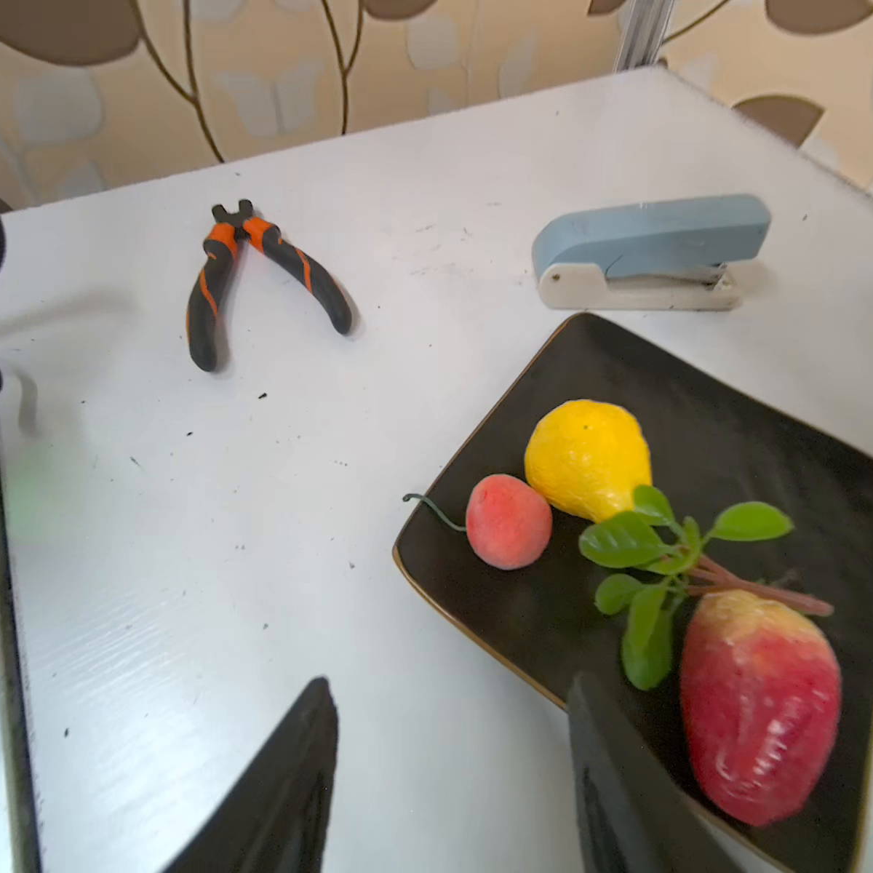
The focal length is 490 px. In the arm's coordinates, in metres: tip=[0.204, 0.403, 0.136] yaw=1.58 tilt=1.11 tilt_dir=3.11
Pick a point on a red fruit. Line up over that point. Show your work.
Red fruit: pixel (760, 671)
Spot straight below the gripper: (420, 759)
Gap right in the picture ≈ 0.119 m
Gap up in the picture ≈ 0.022 m
Picture right, in the arm's axes = (cos(yaw), sin(yaw)) = (cos(1.58), sin(1.58)) = (-0.009, 1.000)
Picture up, in the arm's axes = (-sin(yaw), cos(yaw)) = (-1.000, -0.009)
Move = gap right × picture right + gap up × picture up = 0.119 × (-0.009, 1.000) + 0.022 × (-1.000, -0.009) = (-0.023, 0.119) m
New position = tip + move = (0.204, 0.403) + (-0.023, 0.119) = (0.181, 0.522) m
Length of the move = √((-0.023)² + 0.119²) = 0.121 m
Lined up to begin with (within 0.02 m)? 0.121 ≥ 0.02, so no
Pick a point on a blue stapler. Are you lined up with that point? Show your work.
Blue stapler: pixel (644, 256)
Spot straight below the gripper: (420, 759)
Gap right in the picture ≈ 0.134 m
Gap up in the picture ≈ 0.256 m
Picture right, in the arm's axes = (cos(yaw), sin(yaw)) = (cos(1.58), sin(1.58)) = (-0.009, 1.000)
Picture up, in the arm's axes = (-sin(yaw), cos(yaw)) = (-1.000, -0.009)
Move = gap right × picture right + gap up × picture up = 0.134 × (-0.009, 1.000) + 0.256 × (-1.000, -0.009) = (-0.257, 0.132) m
New position = tip + move = (0.204, 0.403) + (-0.257, 0.132) = (-0.053, 0.535) m
Length of the move = √((-0.257)² + 0.132²) = 0.289 m
Lined up (within 0.02 m)? 0.289 ≥ 0.02, so no
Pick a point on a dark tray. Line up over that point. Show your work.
Dark tray: pixel (731, 449)
Spot straight below the gripper: (420, 759)
Gap right in the picture ≈ 0.168 m
Gap up in the picture ≈ 0.136 m
Picture right, in the arm's axes = (cos(yaw), sin(yaw)) = (cos(1.58), sin(1.58)) = (-0.009, 1.000)
Picture up, in the arm's axes = (-sin(yaw), cos(yaw)) = (-1.000, -0.009)
Move = gap right × picture right + gap up × picture up = 0.168 × (-0.009, 1.000) + 0.136 × (-1.000, -0.009) = (-0.138, 0.167) m
New position = tip + move = (0.204, 0.403) + (-0.138, 0.167) = (0.066, 0.570) m
Length of the move = √((-0.138)² + 0.167²) = 0.217 m
Lined up to begin with (within 0.02 m)? 0.217 ≥ 0.02, so no
